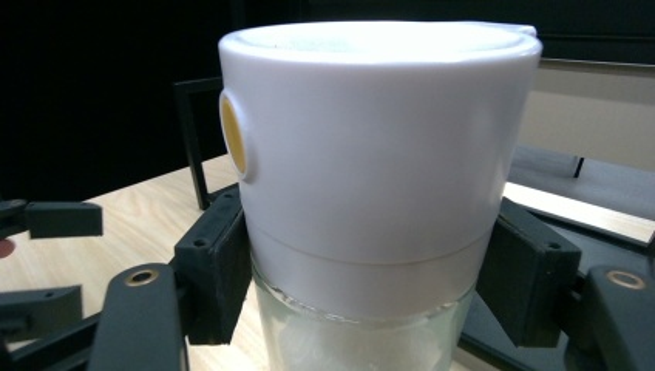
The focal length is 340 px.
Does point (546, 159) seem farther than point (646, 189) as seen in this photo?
Yes

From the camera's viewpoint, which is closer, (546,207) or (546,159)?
(546,207)

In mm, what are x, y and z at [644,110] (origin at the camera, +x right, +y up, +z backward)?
(1105, 261, -1161)

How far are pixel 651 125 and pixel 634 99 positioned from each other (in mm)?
108

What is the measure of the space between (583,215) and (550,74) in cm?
118.9

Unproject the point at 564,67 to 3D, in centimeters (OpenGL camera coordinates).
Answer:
(90.1, 44.8, -126.3)

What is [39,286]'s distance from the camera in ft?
0.880

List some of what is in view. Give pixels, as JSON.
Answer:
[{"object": "jar", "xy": [371, 169]}]

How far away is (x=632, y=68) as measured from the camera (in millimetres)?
1144

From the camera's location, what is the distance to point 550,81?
1.307m

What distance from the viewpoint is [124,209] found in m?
0.377

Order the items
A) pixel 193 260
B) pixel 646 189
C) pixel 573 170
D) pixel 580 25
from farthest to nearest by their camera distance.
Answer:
pixel 573 170 > pixel 646 189 > pixel 580 25 > pixel 193 260

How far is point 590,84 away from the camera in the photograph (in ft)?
4.035

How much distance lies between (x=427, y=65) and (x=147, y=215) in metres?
0.392

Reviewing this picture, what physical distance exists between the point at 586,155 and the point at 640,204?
651 millimetres

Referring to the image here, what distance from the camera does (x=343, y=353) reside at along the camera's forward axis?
65mm

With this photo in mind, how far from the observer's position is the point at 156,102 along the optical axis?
79.7 cm

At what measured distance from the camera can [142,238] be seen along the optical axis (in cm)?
32.8
